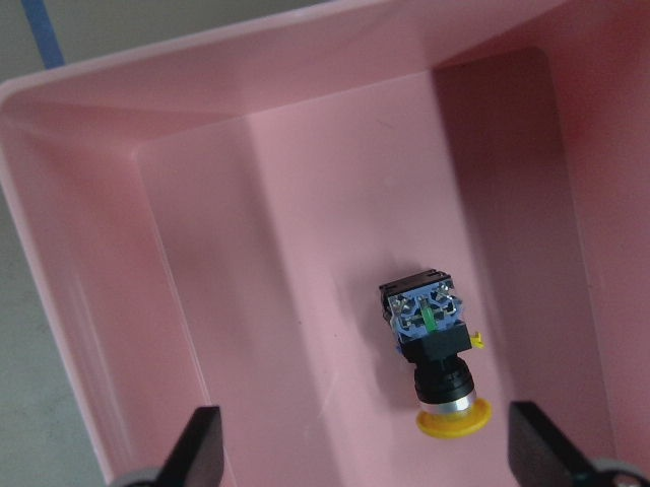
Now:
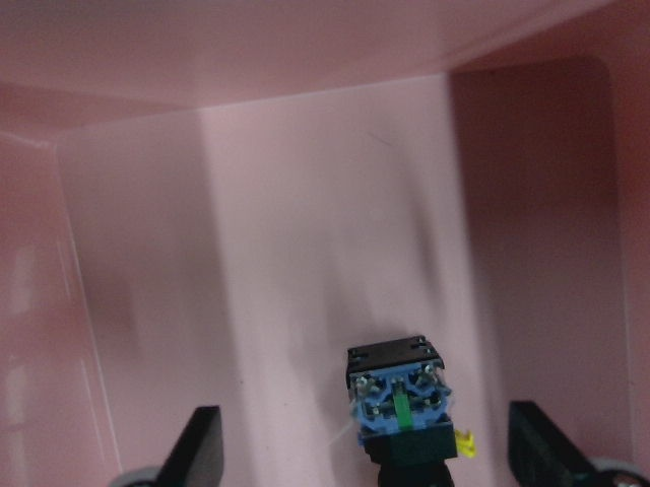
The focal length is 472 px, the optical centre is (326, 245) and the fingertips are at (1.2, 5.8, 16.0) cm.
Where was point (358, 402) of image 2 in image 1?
[396, 317]
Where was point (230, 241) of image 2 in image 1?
[280, 215]
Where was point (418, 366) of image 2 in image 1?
[437, 285]
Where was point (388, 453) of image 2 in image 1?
[421, 351]
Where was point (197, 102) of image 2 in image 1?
[245, 111]
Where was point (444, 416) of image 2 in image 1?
[459, 320]
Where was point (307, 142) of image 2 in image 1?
[331, 132]
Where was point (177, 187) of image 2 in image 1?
[235, 177]
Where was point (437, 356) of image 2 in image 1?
[449, 276]
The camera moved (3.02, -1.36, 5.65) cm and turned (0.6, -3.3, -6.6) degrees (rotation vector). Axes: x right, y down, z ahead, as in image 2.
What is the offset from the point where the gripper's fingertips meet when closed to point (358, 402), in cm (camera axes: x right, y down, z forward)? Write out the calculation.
Same point in image 1: (396, 317)
Lens distortion: small
With the camera's turn undone = (396, 317) rotated by (-0.6, 3.3, 6.6) degrees = (415, 332)
Shift in y = 332 - 402 = -70 px
Pixels from centre = 332 - 245 = 87 px
Depth = (focal length * move down - pixels from centre * move ahead) / shift = (472 * (-1.36) - 87 * 5.65) / (-70) = (-641.92 - 491.55) / (-70) = -1133.47 / (-70) = 16.2 cm
Right of the camera = (x - centre x) * depth / focal length = (358 - 326) * 16.2 / 472 = 1.1 cm
Down from the camera = (y - centre y) * depth / focal length = (402 - 245) * 16.2 / 472 = 5.4 cm
From the fingertips = (right, down, depth) - fingertips = (1.1, 5.4, 16.2) - (1.2, 5.8, 16.0) = (-0.1, -0.4, 0.2) cm
Between the fingers? yes
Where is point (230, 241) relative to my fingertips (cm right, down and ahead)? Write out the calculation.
Same point in image 1: (280, 215)
Lens distortion: small
With the camera's turn undone = (280, 215) rotated by (-0.6, 3.3, 6.6) degrees = (311, 217)
Shift in x = 311 - 230 = 81 px
Pixels from centre = 311 - 326 = -15 px
Depth = (focal length * move right - pixels from centre * move ahead) / shift = (472 * 3.02 - (-15) * 5.65) / 81 = (1425.44 - (-84.75)) / 81 = 1510.19 / 81 = 18.6 cm
Right of the camera = (x - centre x) * depth / focal length = (230 - 326) * 18.6 / 472 = -3.8 cm
Down from the camera = (y - centre y) * depth / focal length = (241 - 245) * 18.6 / 472 = -0.2 cm
From the fingertips = (right, down, depth) - fingertips = (-3.8, -0.2, 18.6) - (1.2, 5.8, 16.0) = (-5.0, -6.0, 2.6) cm
Between the fingers? no
